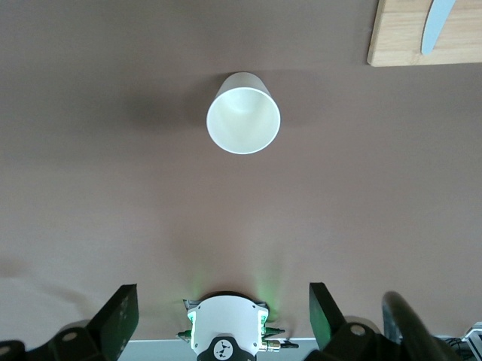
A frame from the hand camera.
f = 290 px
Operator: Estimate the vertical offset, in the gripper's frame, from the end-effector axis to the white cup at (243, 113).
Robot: Up 0.122 m
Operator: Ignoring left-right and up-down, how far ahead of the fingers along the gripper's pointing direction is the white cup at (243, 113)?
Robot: 0.225 m
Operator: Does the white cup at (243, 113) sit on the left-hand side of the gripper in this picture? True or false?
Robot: False
